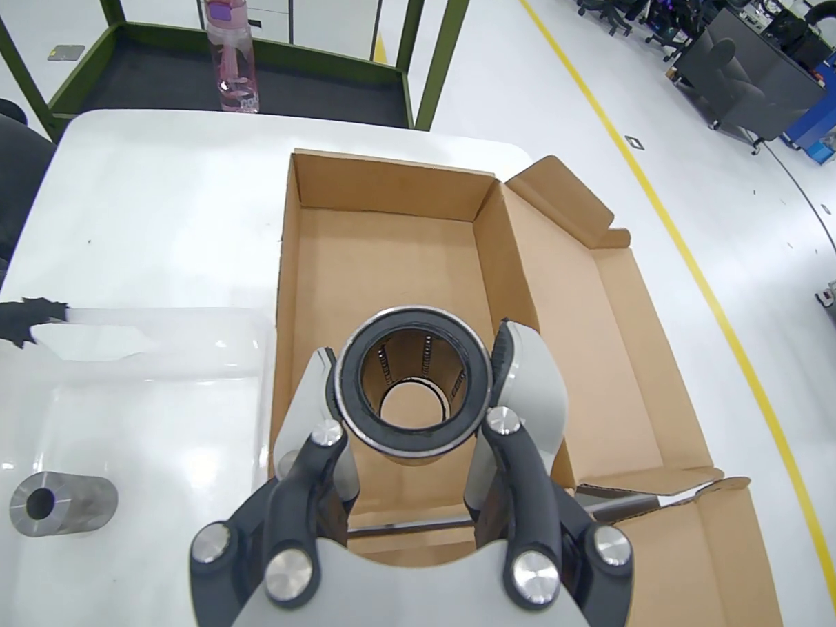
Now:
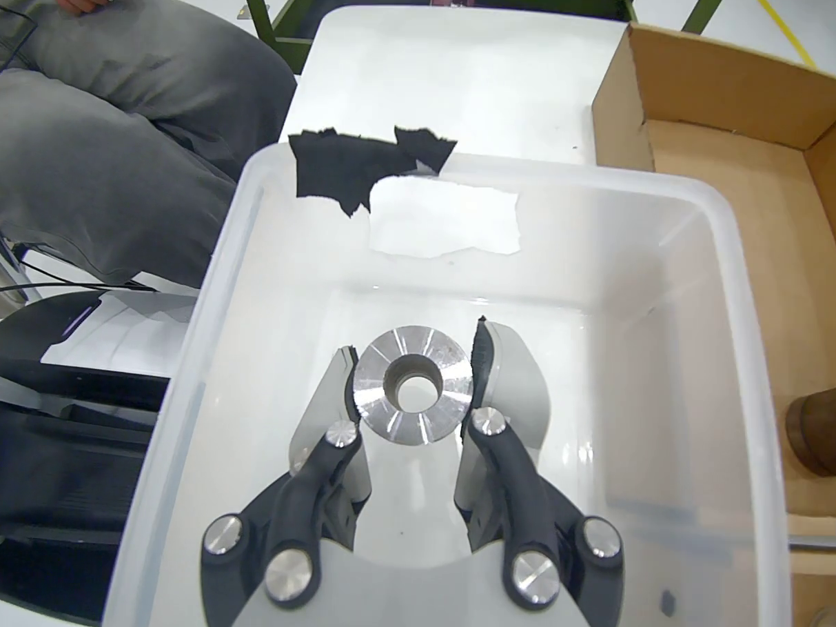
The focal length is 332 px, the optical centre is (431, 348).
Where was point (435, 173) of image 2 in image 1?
[62, 321]
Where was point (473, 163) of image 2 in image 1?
[85, 314]
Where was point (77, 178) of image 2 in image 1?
out of view
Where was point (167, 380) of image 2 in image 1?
out of view
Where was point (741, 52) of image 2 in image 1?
[385, 164]
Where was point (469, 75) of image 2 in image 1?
[194, 178]
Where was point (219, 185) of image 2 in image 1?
out of view
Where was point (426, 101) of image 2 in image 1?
[152, 205]
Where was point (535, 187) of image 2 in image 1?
[137, 322]
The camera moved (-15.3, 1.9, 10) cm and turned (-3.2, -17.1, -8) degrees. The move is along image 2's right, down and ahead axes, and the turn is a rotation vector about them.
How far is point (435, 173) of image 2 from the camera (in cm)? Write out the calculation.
Match in image 1: (62, 321)
Lens distortion: too large to triangulate
Depth by eye ≈ 13.5 cm
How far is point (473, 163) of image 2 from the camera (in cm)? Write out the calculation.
Match in image 1: (85, 314)
Lens distortion: too large to triangulate
Depth by eye ≈ 13.2 cm
